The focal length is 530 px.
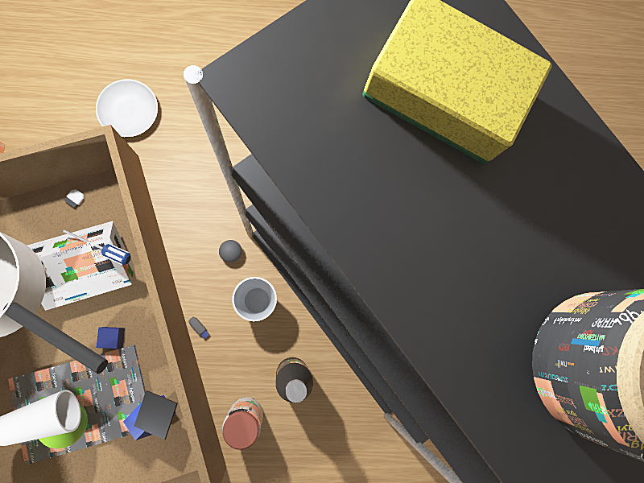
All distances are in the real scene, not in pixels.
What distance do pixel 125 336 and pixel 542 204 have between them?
82.0 centimetres

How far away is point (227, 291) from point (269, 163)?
68.9 cm

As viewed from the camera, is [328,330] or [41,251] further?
[328,330]

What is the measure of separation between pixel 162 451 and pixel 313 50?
2.706 ft

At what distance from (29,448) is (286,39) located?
0.894 metres

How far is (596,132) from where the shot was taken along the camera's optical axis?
1.149ft

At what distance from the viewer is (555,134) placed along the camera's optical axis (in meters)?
0.347

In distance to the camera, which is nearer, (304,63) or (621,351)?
(621,351)

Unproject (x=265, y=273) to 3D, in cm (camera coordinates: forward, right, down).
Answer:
(99.8, -10.8, 6.0)

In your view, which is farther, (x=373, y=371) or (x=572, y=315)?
(x=373, y=371)

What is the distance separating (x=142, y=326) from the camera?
964 mm

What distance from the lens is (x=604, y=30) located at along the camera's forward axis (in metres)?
1.126

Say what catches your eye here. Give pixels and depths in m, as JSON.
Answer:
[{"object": "bowl", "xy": [127, 107], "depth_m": 1.017}, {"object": "plug", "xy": [198, 327], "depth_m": 0.963}, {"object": "bottle", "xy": [293, 380], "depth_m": 0.763}, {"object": "sponge", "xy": [456, 79], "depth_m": 0.305}]

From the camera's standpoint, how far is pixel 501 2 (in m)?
0.358

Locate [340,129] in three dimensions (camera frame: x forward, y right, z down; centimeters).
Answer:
(33.6, 1.2, -7.2)

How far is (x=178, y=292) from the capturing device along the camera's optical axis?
38.61 inches

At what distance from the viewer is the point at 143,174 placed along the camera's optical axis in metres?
1.004

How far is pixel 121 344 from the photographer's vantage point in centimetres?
94.5
